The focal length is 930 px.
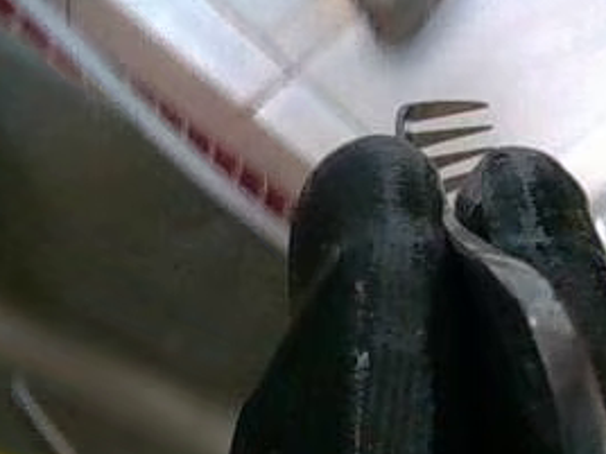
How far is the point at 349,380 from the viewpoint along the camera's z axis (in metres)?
0.06

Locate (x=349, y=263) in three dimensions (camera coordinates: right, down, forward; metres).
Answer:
(0.004, 0.003, 0.074)

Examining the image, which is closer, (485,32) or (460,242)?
(460,242)

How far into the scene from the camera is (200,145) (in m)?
0.44

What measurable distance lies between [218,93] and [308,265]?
428 millimetres

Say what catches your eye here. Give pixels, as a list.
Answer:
- fork [444, 132]

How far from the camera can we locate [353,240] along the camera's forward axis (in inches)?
3.02

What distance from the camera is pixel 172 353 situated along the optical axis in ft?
1.68

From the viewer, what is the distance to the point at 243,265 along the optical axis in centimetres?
47.8

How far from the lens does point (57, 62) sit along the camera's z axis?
386mm

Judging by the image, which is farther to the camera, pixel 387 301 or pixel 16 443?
pixel 16 443

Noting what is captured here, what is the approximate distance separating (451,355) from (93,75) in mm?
350

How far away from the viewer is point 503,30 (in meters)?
0.53

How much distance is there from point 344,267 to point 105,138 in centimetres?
35.4

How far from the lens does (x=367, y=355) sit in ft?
0.21

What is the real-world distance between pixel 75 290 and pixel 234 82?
14.1 cm

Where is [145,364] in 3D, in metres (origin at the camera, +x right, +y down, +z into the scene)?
(-0.084, 0.074, 0.509)

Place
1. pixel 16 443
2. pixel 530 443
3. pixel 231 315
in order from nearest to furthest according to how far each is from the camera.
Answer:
pixel 530 443 → pixel 16 443 → pixel 231 315
